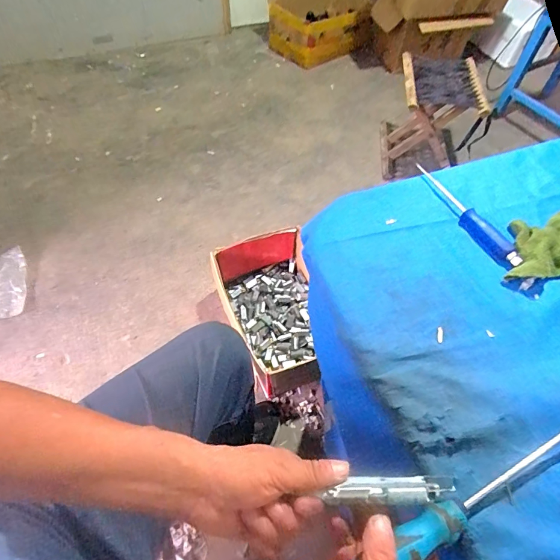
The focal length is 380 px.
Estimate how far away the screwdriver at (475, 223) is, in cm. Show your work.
Edges: (415, 165), (520, 263)
True span across the view: about 18.5 cm
Span in pixels = sqrt((520 - 415)^2 + (263 - 165)^2) = 144 px
Depth = focal length * true span / span in pixels = 380 * 18.5 / 144 = 48.8 cm
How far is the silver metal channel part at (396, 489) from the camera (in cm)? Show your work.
Edges: (325, 491), (455, 490)
True span across the view: about 10.7 cm
Span in pixels = sqrt((455 - 325)^2 + (491 - 490)^2) = 130 px
Depth = focal length * true span / span in pixels = 380 * 10.7 / 130 = 31.3 cm
